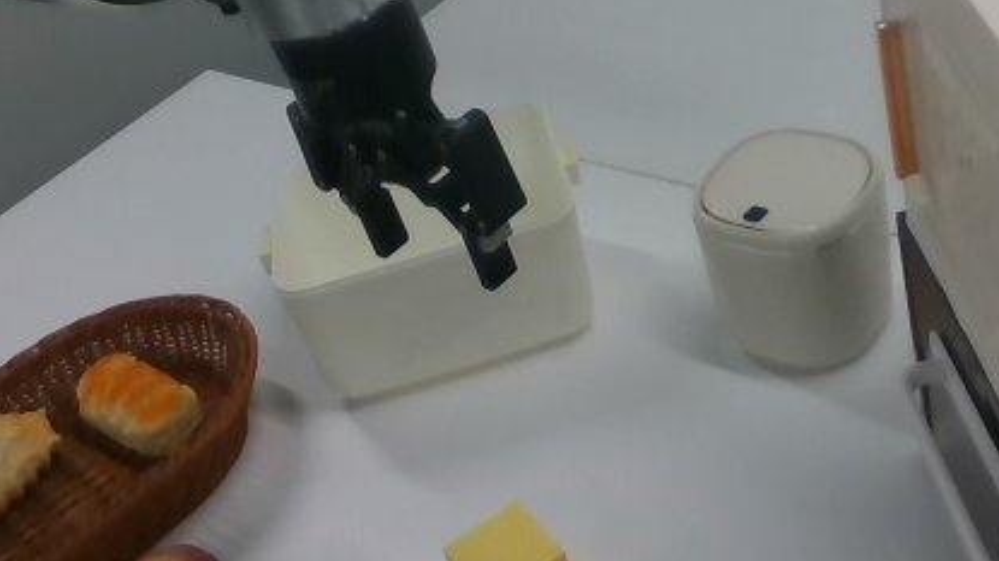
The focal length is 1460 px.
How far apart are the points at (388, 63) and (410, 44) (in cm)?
1.7
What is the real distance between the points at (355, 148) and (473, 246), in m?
0.082
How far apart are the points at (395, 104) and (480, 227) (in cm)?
7.9
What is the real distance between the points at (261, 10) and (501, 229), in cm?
17.0
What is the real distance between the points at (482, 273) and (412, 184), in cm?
6.2
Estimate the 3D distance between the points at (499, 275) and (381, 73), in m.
0.128
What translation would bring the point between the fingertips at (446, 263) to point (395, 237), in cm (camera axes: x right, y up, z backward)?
-3.2, 1.3, -2.8
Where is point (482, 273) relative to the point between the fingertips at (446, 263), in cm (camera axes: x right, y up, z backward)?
2.3, -0.1, 4.4
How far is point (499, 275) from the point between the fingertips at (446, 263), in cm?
5.6
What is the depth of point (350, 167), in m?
0.792
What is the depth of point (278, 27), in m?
0.705
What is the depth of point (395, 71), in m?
0.729
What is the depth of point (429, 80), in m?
0.748
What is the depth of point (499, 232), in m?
0.768
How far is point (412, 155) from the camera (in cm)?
75.3
